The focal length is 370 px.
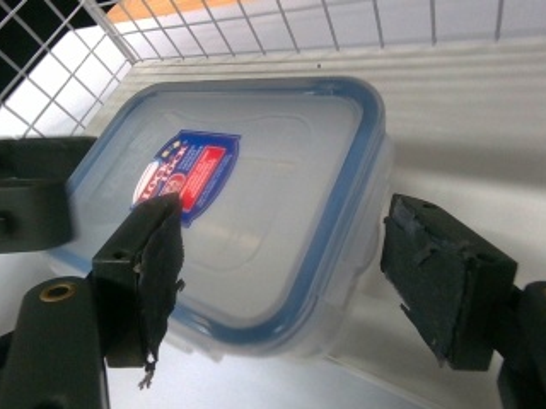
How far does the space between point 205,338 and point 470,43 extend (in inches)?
7.07

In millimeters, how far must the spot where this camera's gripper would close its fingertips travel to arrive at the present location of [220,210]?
17

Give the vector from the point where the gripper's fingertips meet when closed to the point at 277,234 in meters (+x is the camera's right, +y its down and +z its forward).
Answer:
(0.000, 0.002, -0.009)

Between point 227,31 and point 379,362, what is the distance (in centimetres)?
22.7

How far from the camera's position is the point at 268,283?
9.7 cm

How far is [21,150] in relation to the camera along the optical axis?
168 millimetres

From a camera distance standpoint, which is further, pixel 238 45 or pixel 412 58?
pixel 238 45

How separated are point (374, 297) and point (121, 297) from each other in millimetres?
97

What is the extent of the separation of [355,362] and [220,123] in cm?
9.9

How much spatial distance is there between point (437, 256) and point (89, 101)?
34.9 centimetres

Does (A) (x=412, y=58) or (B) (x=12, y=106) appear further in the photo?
(B) (x=12, y=106)

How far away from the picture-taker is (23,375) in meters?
0.05

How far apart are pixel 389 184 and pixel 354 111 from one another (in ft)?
0.17

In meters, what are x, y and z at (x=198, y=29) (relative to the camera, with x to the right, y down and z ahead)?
(-0.055, -0.129, 0.269)

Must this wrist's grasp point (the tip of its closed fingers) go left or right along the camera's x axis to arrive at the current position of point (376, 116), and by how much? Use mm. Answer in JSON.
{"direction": "right", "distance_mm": 30}

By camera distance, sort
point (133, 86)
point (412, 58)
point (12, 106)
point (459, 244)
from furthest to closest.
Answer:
point (12, 106) → point (133, 86) → point (412, 58) → point (459, 244)

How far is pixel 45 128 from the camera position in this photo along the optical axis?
34.2cm

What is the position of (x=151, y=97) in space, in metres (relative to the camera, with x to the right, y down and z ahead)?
(-0.057, -0.050, 0.168)

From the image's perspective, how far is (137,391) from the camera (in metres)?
0.16

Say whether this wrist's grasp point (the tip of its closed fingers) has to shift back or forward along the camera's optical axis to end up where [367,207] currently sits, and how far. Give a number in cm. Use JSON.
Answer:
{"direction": "back", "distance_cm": 2.0}

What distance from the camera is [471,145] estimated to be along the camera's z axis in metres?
0.15

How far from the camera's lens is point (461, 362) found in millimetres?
75

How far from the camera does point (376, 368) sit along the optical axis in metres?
0.13

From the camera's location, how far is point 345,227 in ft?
0.32

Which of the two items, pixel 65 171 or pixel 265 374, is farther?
pixel 65 171

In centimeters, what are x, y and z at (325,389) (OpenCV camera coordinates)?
(1.9, 6.8, 13.8)

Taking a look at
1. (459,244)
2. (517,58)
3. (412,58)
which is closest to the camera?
(459,244)
